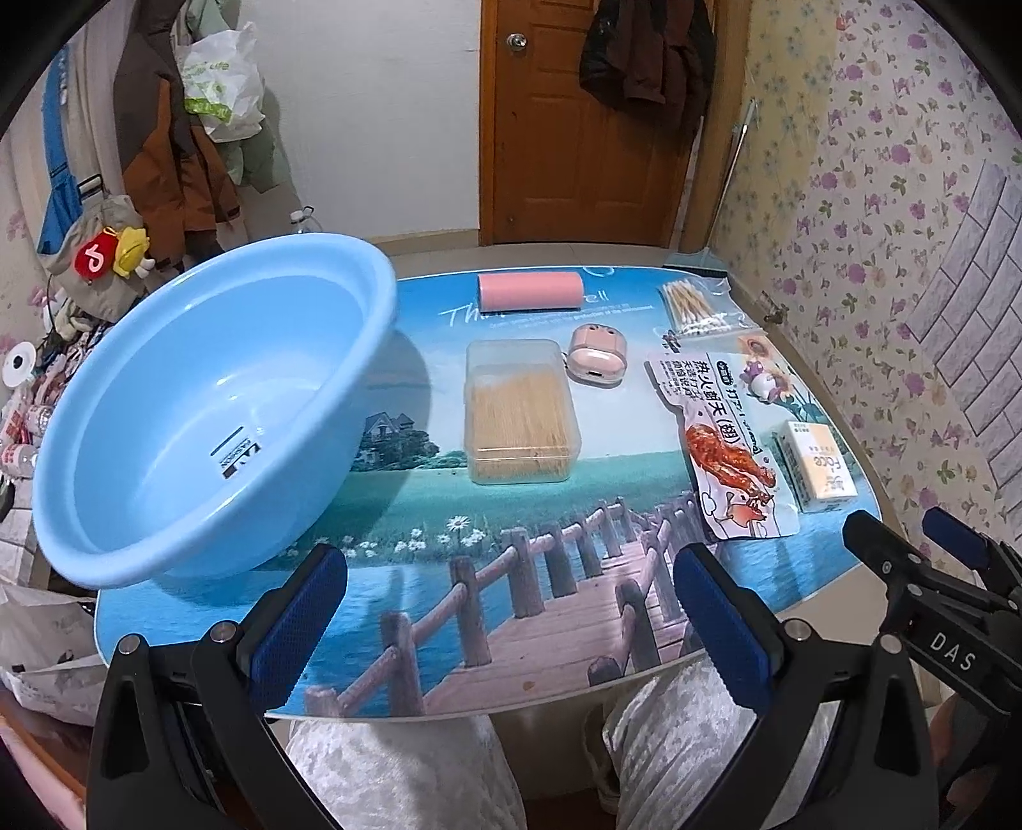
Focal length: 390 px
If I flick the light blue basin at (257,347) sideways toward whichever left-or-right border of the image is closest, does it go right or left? Left
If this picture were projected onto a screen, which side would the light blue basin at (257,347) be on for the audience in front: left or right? Left
